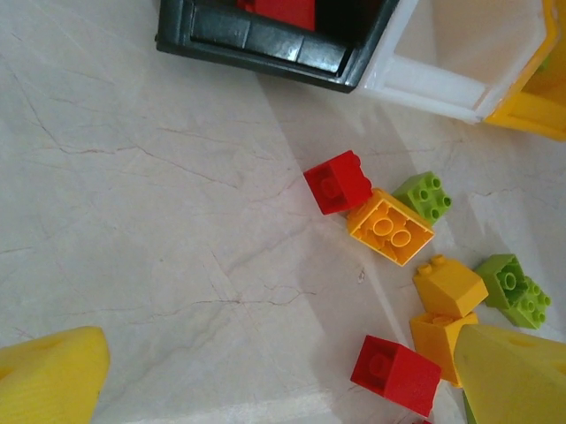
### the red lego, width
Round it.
0.03 meters

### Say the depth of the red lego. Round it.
0.20 meters

